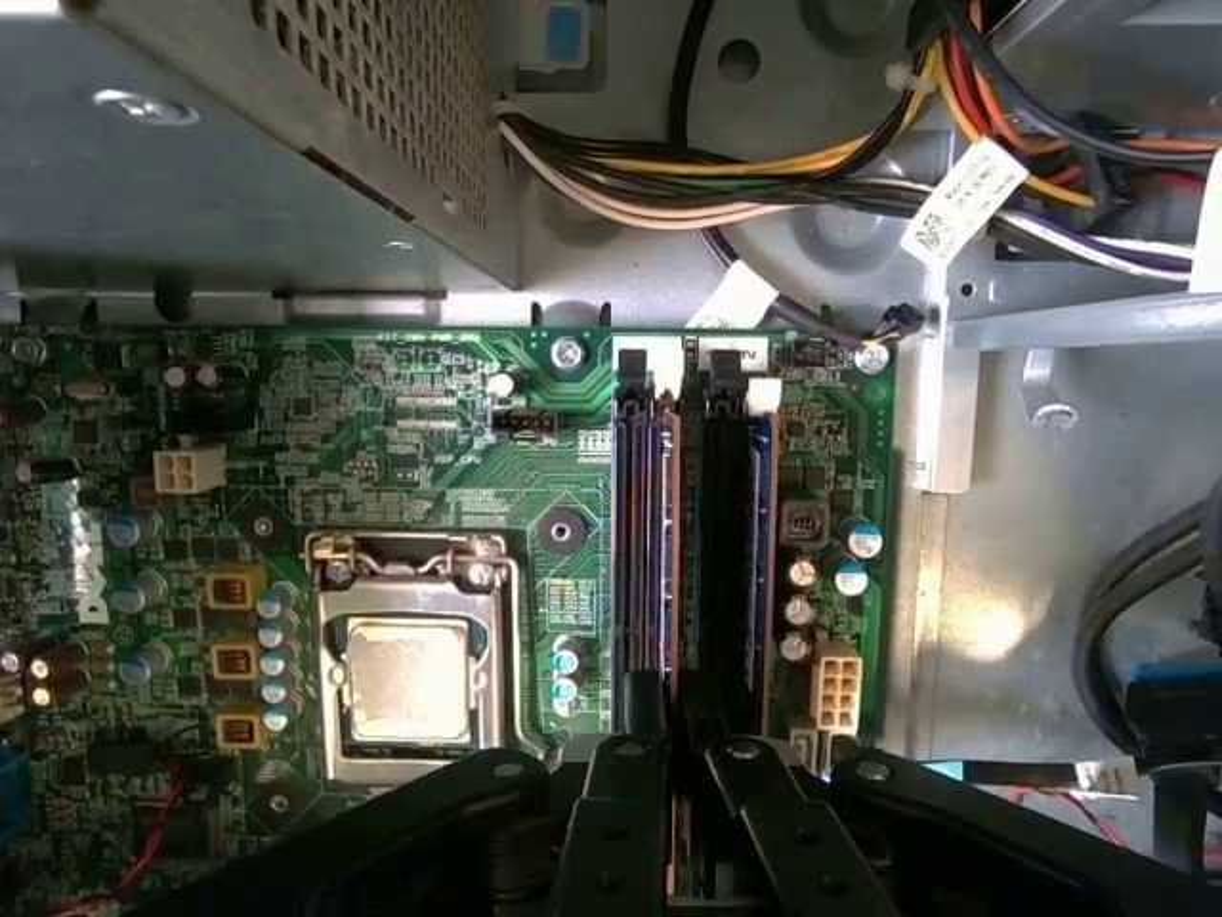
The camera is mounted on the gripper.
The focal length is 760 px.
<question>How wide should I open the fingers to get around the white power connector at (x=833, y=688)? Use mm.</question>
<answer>Maybe 12 millimetres.</answer>
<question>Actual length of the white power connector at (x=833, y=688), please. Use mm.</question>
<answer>Around 21 millimetres, longest side.</answer>
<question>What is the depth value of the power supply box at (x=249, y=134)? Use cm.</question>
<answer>Its depth is about 5.9 centimetres.</answer>
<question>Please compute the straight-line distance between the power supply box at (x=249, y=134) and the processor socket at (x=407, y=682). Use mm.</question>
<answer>They're about 154 millimetres apart.</answer>
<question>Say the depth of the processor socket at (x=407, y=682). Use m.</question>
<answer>Depth: 0.189 metres.</answer>
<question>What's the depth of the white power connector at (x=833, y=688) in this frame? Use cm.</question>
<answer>It's about 18.0 centimetres away.</answer>
